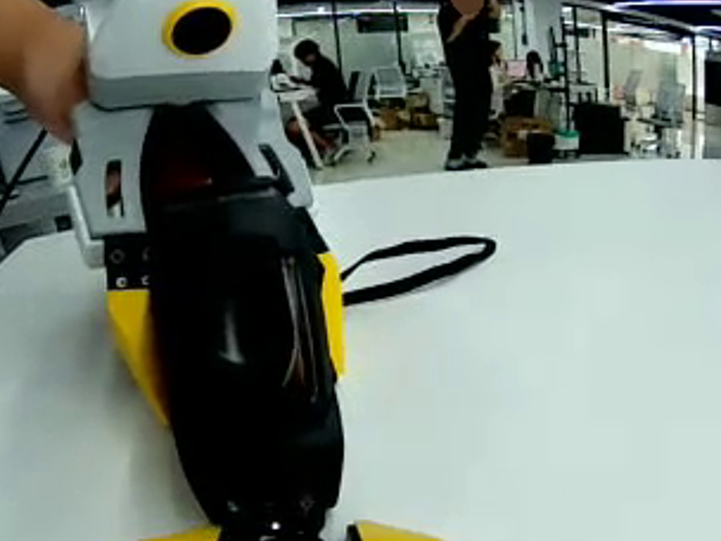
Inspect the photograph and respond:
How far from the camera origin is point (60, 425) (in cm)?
16.3

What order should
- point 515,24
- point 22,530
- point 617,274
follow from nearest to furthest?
point 22,530
point 617,274
point 515,24

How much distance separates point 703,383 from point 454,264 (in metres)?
0.153

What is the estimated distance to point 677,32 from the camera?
4859mm

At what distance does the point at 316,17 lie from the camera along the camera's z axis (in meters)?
5.295

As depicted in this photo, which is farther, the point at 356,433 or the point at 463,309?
the point at 463,309

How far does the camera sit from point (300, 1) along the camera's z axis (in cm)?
524.7

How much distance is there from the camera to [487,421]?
0.539ft

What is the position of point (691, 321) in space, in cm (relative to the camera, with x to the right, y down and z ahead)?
(17.0, 2.4, 21.5)

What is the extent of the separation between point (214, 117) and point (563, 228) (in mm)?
264

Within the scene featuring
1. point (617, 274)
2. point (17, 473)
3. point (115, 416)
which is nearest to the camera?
point (17, 473)

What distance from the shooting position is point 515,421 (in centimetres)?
16.3

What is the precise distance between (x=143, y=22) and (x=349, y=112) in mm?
4276

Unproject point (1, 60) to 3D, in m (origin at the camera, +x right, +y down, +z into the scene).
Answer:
(-0.192, -0.120, 0.206)

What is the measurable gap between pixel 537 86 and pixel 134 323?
4.764m

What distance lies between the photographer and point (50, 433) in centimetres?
15.8

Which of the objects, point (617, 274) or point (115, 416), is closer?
point (115, 416)

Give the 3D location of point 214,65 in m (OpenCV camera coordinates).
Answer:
(-0.053, -0.078, 0.173)

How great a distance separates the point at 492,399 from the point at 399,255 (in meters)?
0.151

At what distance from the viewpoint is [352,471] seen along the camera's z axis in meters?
0.145

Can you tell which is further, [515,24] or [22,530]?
[515,24]

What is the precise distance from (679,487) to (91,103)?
0.849 ft

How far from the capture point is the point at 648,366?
18.5 centimetres
